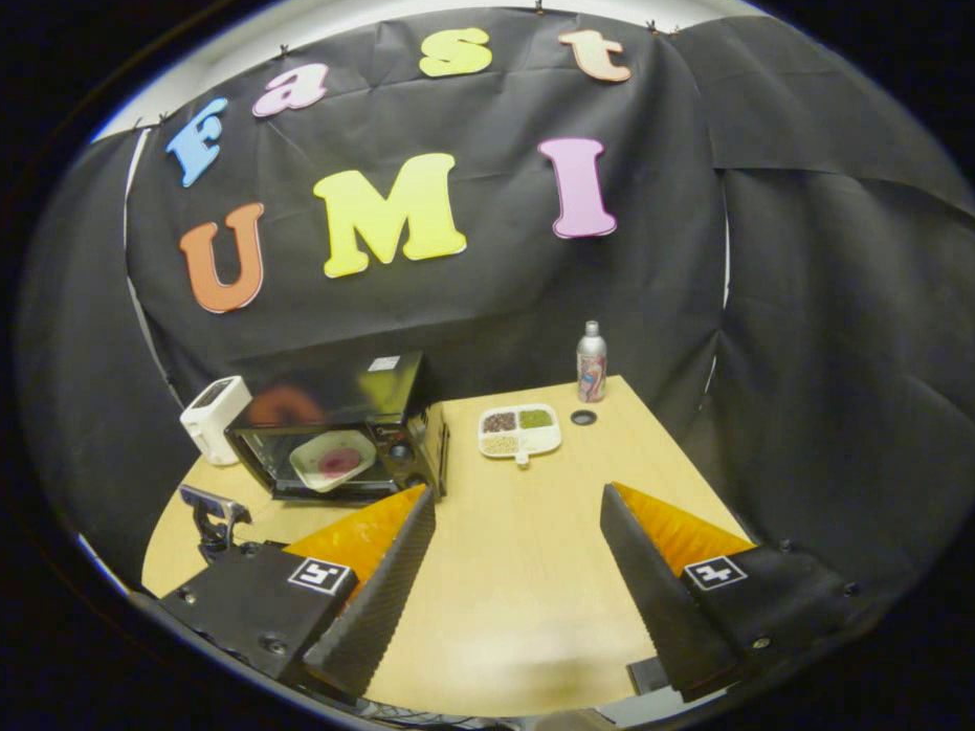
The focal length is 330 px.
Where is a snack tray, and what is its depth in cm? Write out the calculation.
Position in the image: (519, 434)
Opposite edges: (478, 438), (560, 431)
Apparent size = √((560 - 478)² + (438 - 431)²) = 82 px
Real size ≈ 16.3 cm
Depth = focal length × real size / apparent size = 330 × 16.3 / 82 = 65.6 cm
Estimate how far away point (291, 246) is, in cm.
68.3
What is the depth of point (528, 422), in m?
0.67
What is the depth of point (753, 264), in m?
0.69
